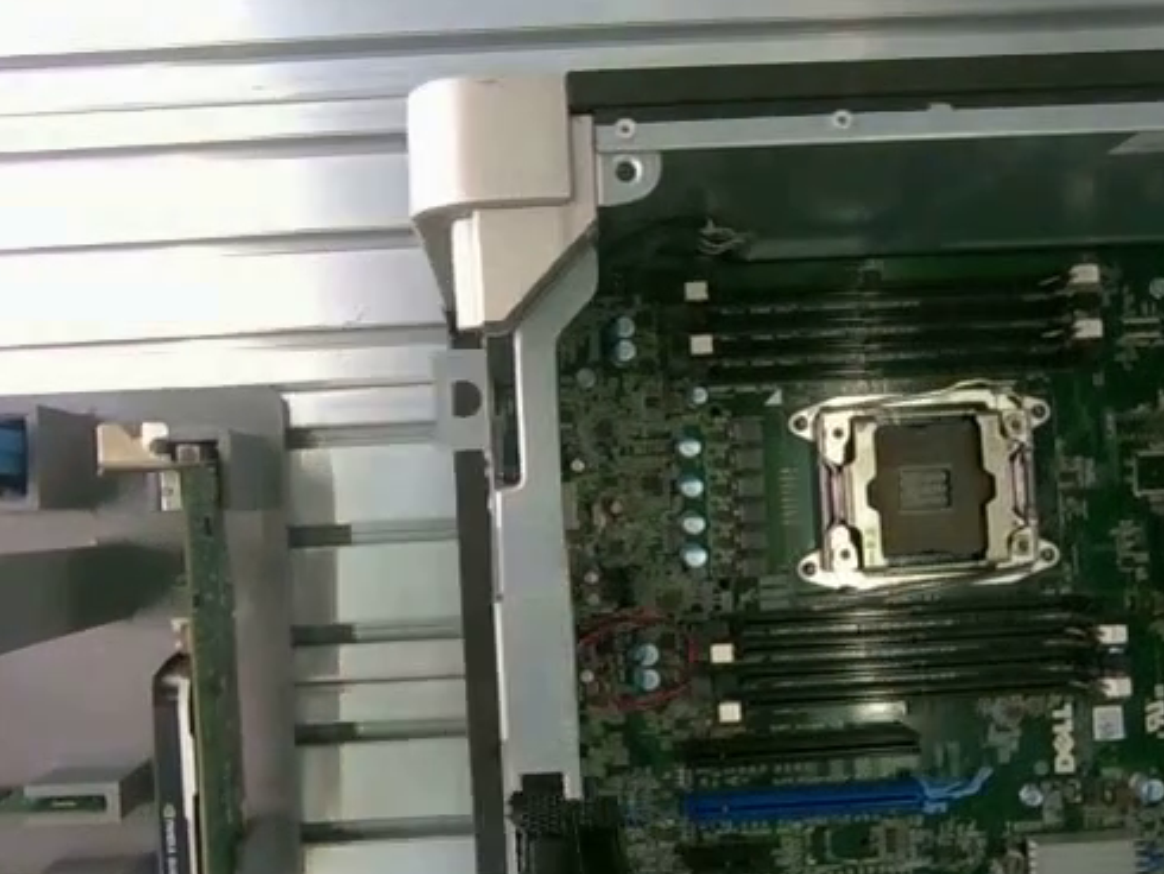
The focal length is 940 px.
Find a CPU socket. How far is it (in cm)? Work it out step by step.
Position in the image: (927, 473)
Opposite edges: (820, 494), (1031, 480)
Span in the image = √((1031 - 820)² + (494 - 480)²) = 211 px
True span ≈ 8.3 cm
Distance from the camera = focal length × true span / span in the image = 940 × 8.3 / 211 = 37.0 cm
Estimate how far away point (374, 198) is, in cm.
38.2
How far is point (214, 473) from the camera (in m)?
0.33
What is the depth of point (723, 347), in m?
0.36
